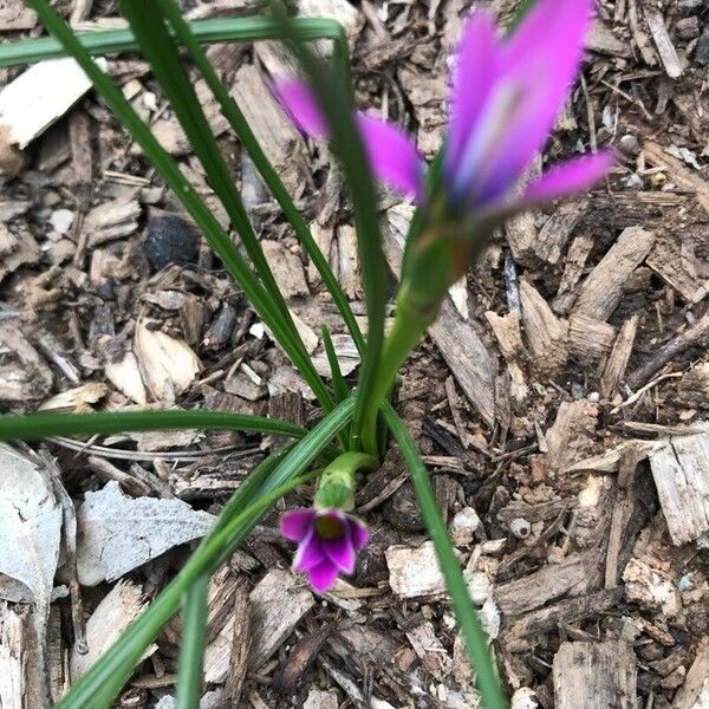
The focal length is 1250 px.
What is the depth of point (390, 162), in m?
0.169
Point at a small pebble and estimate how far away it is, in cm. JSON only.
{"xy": [170, 241], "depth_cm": 30.5}
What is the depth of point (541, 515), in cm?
26.0
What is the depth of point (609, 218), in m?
0.288
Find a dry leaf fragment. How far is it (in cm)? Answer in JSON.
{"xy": [130, 532], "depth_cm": 26.6}
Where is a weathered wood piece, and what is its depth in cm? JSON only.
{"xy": [275, 612], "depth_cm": 26.0}
